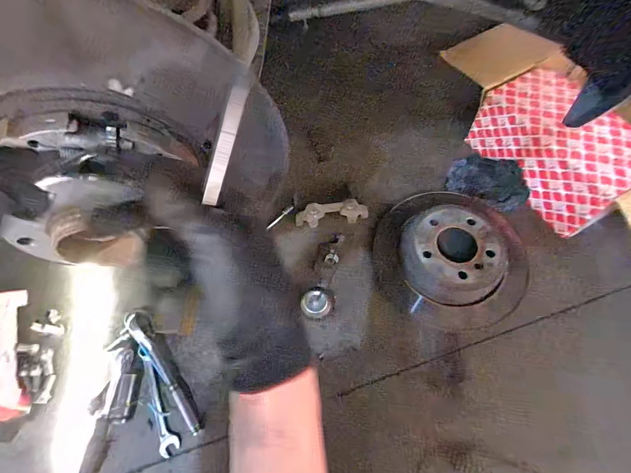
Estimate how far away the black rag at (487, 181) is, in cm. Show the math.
Edge pixels: (449, 167), (529, 196)
True size: about 18.6 cm
Size in the image = sqrt((529 - 449)^2 + (196 - 167)^2) = 85 px
Focal length: about 330 px
Distance from the camera = focal length * true size / size in the image = 330 * 18.6 / 85 = 72.2 cm
